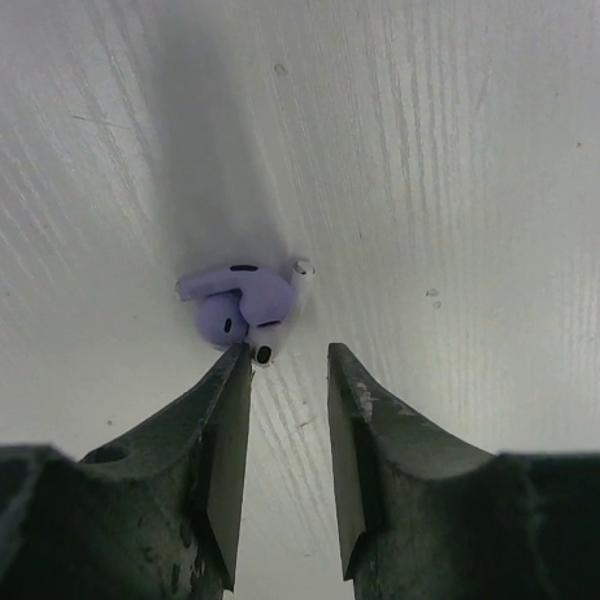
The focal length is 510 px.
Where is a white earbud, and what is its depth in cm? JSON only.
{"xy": [265, 340], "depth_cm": 15.1}
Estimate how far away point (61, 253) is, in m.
0.14
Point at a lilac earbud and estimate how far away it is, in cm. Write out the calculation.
Pixel: (268, 295)
Edges: (198, 274), (290, 310)
Span in the image = √((290 - 198)² + (310 - 274)²) = 99 px
Actual span ≈ 2.8 cm
Depth = focal length · actual span / span in the image = 510 · 2.8 / 99 = 14.4 cm
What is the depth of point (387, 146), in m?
0.13
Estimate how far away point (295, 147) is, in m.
0.13
